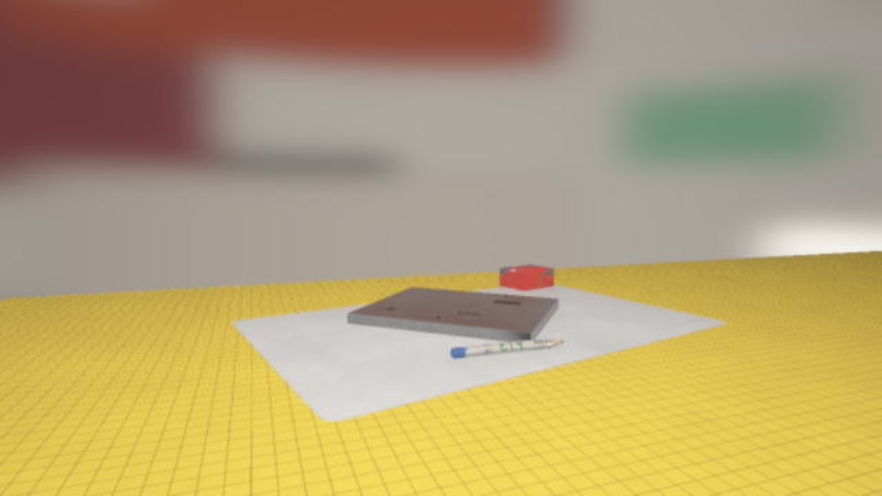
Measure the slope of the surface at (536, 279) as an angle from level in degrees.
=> 89
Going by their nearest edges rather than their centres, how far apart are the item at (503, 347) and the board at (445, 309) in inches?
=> 0.3
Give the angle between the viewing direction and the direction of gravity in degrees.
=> 84
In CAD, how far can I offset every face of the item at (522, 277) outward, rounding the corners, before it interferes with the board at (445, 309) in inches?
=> 2.9
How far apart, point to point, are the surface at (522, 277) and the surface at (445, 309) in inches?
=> 6.7
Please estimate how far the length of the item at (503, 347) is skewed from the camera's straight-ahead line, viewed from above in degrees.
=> 71
